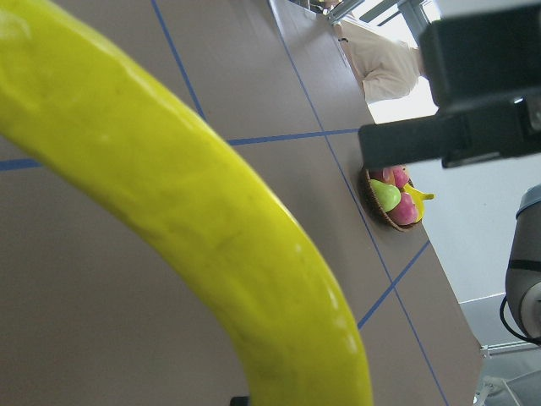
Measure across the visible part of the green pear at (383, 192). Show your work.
Physical size ≈ 5.2 cm
Edge pixels: (376, 196), (395, 187)
Size in pixels = √((395 − 376)² + (196 − 187)²) = 21 px
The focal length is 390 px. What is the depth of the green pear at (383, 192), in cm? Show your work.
Distance = focal length × physical size / size in pixels = 390 × 5.2 / 21 = 96.6 cm
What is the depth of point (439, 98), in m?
0.147
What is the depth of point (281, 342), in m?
0.125
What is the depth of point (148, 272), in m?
0.451
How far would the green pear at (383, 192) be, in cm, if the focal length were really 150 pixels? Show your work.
Distance = focal length × physical size / size in pixels = 150 × 5.2 / 21 = 37.1 cm
